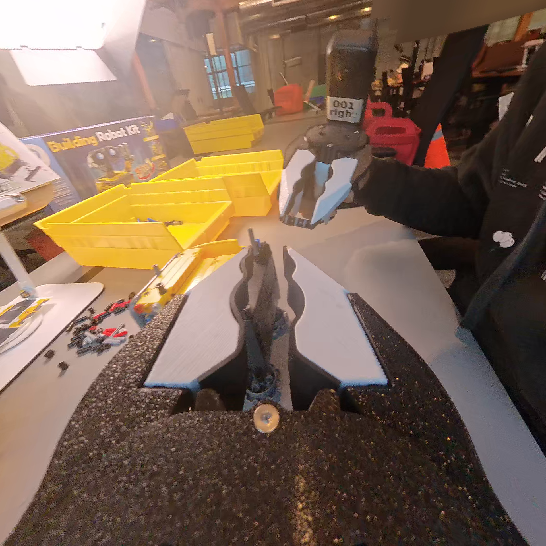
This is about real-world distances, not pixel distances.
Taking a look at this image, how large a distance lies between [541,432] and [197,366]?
26.6 cm

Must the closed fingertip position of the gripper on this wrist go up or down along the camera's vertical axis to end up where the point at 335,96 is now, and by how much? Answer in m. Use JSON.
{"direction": "up", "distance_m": 0.179}

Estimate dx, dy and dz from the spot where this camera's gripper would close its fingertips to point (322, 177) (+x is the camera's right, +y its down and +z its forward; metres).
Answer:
(0.060, -0.102, 0.126)

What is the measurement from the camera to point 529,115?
0.780 feet

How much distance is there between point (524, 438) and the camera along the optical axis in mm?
170

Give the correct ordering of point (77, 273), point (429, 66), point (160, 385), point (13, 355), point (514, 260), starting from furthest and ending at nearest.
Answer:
point (429, 66)
point (77, 273)
point (13, 355)
point (514, 260)
point (160, 385)

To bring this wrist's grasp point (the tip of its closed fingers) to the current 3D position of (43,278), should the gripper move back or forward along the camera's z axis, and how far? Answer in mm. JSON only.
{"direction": "forward", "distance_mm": 305}

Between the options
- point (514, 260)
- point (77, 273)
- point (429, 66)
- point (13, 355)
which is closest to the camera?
point (514, 260)

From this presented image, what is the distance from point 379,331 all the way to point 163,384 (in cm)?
7.0

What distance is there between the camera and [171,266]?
224 millimetres

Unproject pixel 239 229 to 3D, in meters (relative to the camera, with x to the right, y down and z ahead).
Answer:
(-0.076, -0.096, 0.509)

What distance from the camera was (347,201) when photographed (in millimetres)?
296

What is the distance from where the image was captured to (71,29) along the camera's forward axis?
0.483 m

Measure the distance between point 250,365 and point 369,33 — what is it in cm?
30.8

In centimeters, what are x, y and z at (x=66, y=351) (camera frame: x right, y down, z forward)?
(-26.9, 10.2, 29.9)

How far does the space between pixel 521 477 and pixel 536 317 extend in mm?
115

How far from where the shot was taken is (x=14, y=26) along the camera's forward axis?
43.1cm

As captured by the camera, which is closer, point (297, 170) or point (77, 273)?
point (297, 170)

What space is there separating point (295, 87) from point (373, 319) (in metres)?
3.716

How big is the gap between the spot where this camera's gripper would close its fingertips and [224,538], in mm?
129

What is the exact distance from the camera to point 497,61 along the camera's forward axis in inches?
99.70

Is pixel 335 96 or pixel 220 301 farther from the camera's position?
pixel 335 96

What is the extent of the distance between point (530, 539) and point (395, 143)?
1057 millimetres

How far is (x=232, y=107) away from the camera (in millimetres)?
4038

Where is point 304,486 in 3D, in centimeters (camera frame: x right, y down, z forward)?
(0.6, 4.0, 4.2)

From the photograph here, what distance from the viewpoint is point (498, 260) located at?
0.231m
